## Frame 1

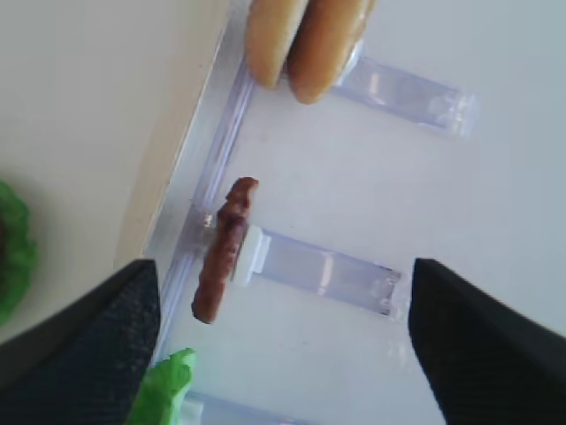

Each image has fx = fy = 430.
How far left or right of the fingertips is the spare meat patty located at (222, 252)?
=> left by 3.2 cm
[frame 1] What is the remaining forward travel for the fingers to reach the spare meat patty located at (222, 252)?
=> 9.4 cm
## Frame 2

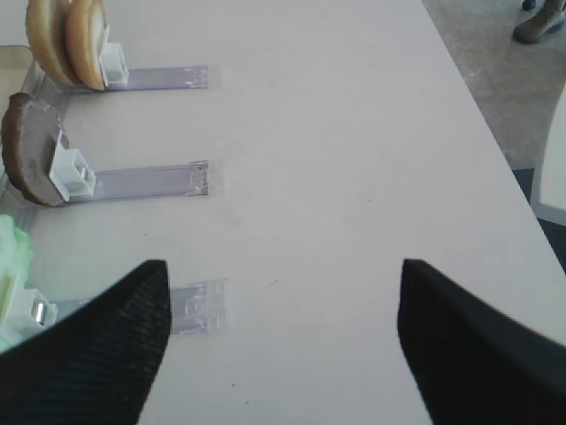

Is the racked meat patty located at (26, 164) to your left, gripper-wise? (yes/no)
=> yes
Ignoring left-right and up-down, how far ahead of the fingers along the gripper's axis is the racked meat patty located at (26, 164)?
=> 19.9 cm
